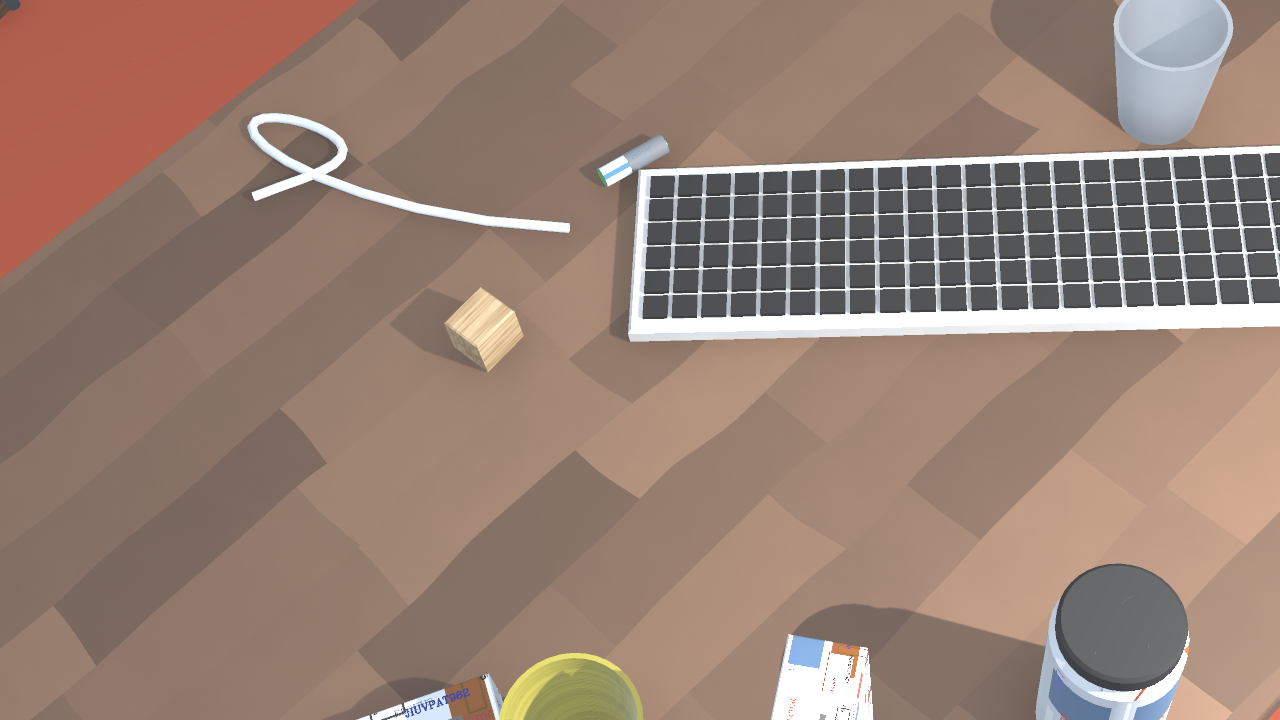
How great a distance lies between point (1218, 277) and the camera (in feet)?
3.660

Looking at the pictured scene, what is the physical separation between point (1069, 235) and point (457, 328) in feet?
1.297

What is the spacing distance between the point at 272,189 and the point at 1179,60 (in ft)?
2.051

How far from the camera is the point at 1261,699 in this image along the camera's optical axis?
0.996 m

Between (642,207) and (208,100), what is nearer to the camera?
(642,207)

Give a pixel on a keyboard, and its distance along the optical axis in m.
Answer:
[959, 245], 1.150 m

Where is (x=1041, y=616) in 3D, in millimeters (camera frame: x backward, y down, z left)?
(-1037, 148, -232)

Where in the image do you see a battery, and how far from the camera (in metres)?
(633, 160), 1.224 metres

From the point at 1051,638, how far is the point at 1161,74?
40.0 centimetres

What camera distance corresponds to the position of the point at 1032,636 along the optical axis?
3.384 ft

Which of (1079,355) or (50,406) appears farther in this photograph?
(50,406)

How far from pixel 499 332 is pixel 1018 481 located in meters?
0.339

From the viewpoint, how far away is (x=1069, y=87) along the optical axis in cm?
122.0

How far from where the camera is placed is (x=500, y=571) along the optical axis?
109.8cm

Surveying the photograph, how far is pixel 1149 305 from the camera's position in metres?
1.111

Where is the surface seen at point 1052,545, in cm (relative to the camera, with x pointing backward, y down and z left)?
(-105.8, 10.9, -24.3)

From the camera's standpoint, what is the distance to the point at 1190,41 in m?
1.166

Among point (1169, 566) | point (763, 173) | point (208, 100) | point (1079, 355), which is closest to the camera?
point (1169, 566)

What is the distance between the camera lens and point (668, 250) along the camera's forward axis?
1.178m
